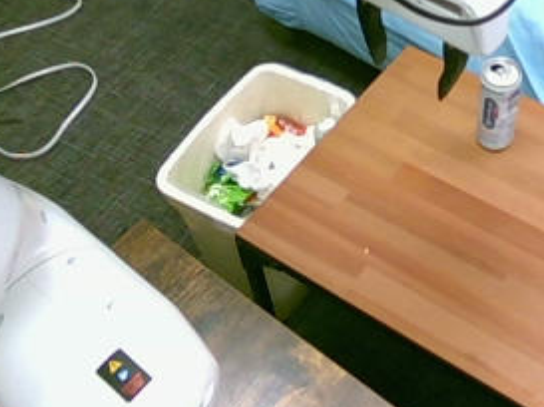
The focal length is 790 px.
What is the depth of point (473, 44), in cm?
73.3
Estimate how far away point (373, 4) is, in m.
0.809
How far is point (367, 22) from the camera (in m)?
0.835
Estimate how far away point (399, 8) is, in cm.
77.3
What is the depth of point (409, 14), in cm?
76.8
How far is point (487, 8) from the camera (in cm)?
69.5
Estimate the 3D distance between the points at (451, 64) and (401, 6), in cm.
7.6
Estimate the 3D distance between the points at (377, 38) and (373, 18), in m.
0.026
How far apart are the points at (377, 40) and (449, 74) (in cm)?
9.4
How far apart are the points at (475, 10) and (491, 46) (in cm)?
4.6
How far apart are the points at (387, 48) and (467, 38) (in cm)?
15.3
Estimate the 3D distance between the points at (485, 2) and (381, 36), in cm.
18.0
